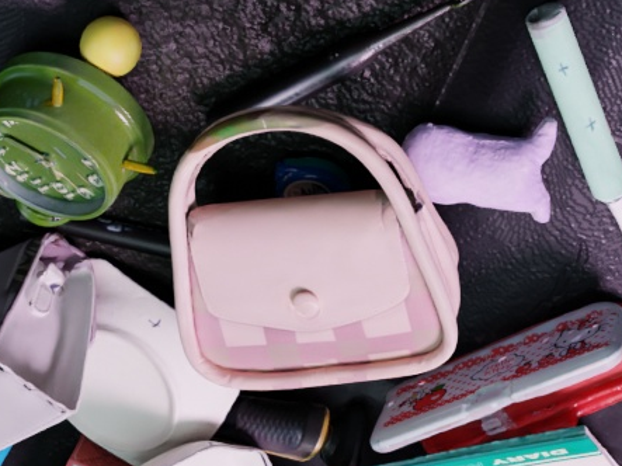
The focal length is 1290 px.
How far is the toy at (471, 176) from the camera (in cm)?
86.8
